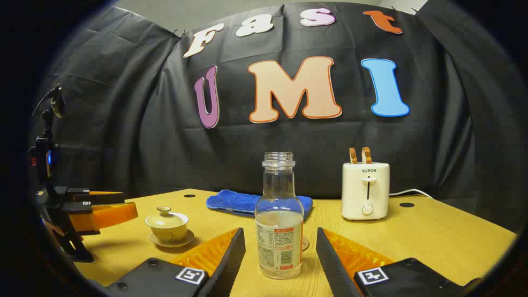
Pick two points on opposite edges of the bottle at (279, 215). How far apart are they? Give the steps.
Actual span ~ 5.8 cm
Edges: (254, 217), (304, 214)
Apparent span = sqrt((304 - 254)**2 + (217 - 214)**2) = 50 px
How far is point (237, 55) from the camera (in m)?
0.71
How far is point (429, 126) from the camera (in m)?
0.49
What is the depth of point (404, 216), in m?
0.37
